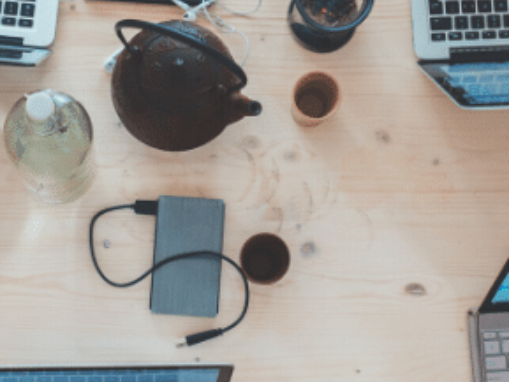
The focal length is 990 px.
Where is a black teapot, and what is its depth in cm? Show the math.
Location: (177, 85)
Edge pixels: (120, 51), (256, 115)
Apparent size = √((256 - 120)² + (115 - 51)²) = 150 px
Physical size ≈ 14.5 cm
Distance = focal length · physical size / apparent size = 990 · 14.5 / 150 = 95.7 cm
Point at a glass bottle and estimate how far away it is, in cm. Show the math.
Location: (51, 145)
Edge pixels: (36, 92), (67, 201)
Apparent size = √((67 - 36)² + (201 - 92)²) = 113 px
Physical size ≈ 12.0 cm
Distance = focal length · physical size / apparent size = 990 · 12.0 / 113 = 105.1 cm
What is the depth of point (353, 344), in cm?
109.0
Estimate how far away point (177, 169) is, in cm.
110.4
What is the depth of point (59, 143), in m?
1.023
